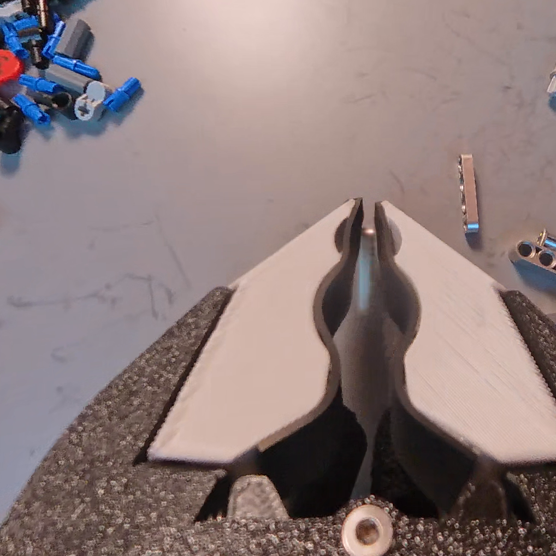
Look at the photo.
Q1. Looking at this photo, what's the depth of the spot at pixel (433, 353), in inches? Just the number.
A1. 3.1

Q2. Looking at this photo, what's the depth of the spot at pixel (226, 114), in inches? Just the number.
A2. 7.0

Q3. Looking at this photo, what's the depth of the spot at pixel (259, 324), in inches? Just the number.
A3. 3.6

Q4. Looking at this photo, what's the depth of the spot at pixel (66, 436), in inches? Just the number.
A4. 3.1

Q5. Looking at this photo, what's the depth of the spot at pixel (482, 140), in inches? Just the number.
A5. 6.2

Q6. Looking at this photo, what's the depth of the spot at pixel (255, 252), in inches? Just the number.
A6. 6.6

